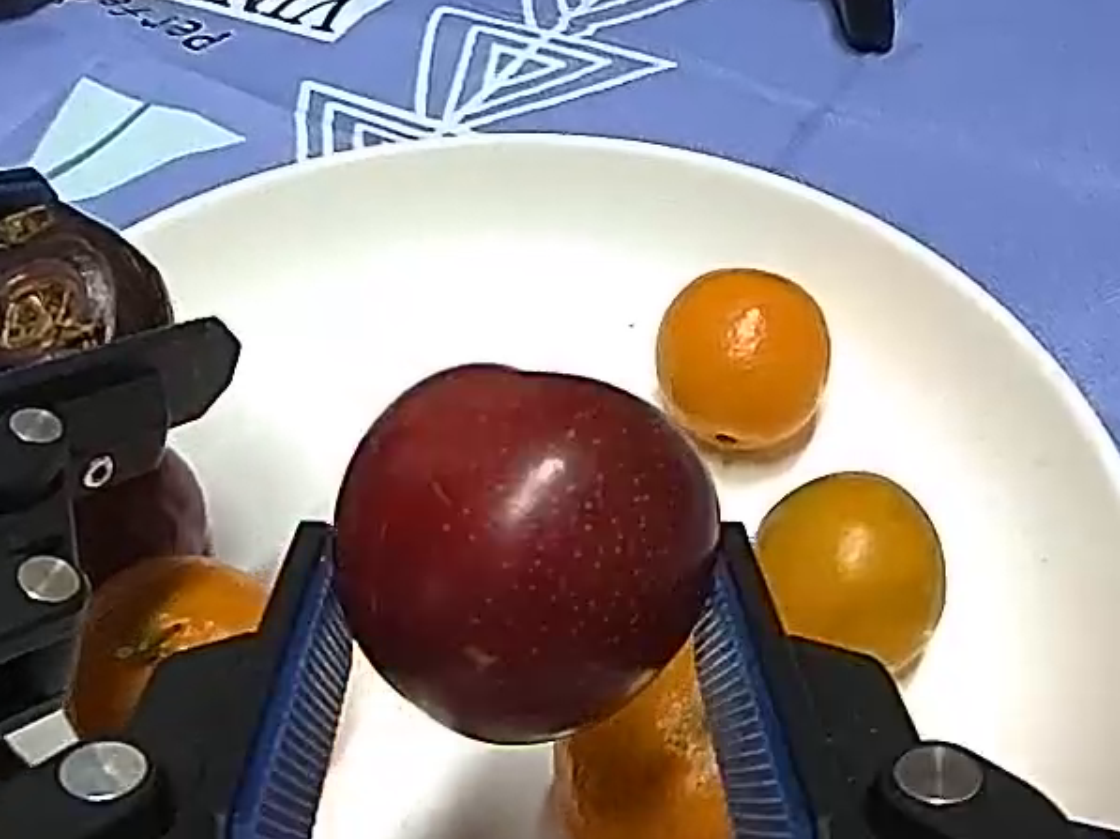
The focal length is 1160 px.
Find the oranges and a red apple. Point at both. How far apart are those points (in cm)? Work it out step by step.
Oranges: pixel (743, 363), depth ≈ 22.1 cm
Red apple: pixel (529, 550), depth ≈ 9.9 cm
Difference in the image plane ≈ 4.2 cm
Depth difference = 22.1 - 9.9 = 12.2 cm
Total distance = sqrt(difference in the image plane^2 + depth difference^2) = sqrt(4.2^2 + 12.2^2) = 12.9 cm
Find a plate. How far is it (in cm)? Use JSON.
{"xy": [989, 376], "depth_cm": 21.6}
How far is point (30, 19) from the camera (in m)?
0.444
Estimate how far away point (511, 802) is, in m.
0.185
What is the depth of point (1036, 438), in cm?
20.3
